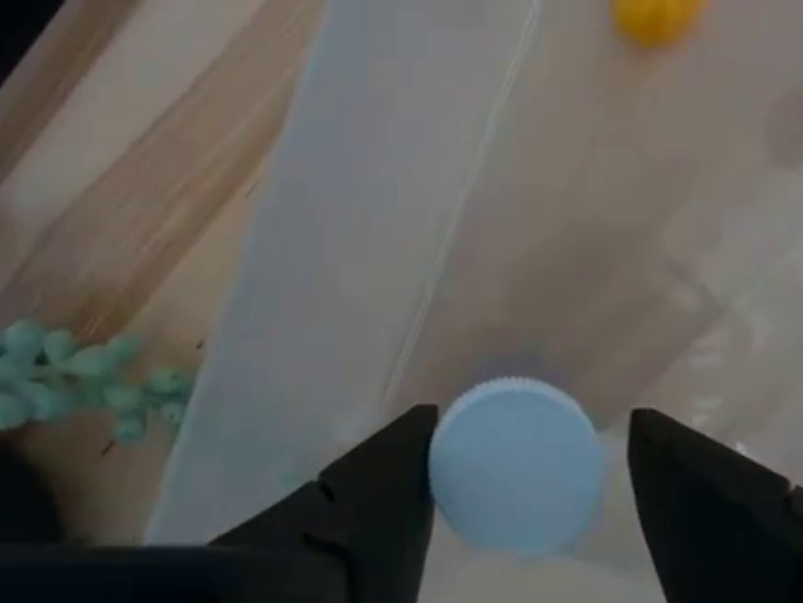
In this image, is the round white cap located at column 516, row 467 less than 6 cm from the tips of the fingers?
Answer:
Yes
